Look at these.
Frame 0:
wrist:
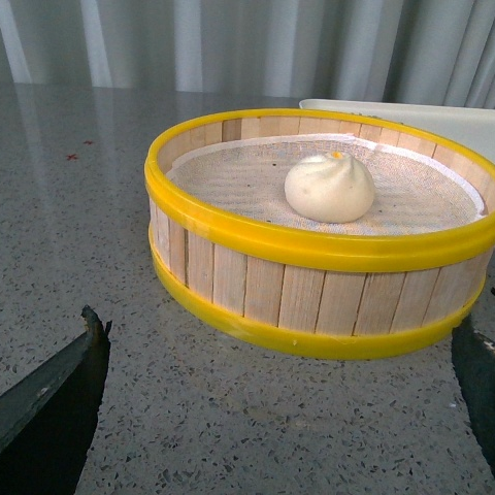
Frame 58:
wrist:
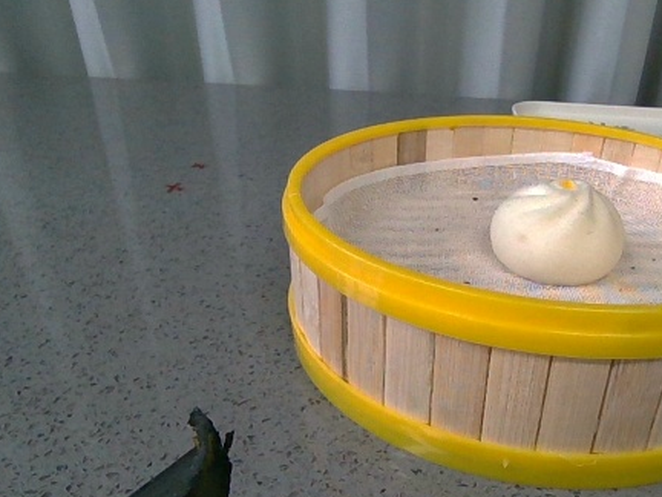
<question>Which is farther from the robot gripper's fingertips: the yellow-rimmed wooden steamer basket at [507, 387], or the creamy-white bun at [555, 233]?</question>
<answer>the creamy-white bun</answer>
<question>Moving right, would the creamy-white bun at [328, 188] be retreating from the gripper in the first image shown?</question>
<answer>yep</answer>
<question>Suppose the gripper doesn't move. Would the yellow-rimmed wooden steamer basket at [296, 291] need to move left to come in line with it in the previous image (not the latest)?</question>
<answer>yep</answer>
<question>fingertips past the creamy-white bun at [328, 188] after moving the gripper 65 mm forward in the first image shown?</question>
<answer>nope</answer>
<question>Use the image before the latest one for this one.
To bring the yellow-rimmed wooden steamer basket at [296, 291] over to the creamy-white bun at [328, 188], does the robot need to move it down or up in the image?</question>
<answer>up</answer>
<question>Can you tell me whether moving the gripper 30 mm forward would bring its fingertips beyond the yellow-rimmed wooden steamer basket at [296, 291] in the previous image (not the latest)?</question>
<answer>nope</answer>
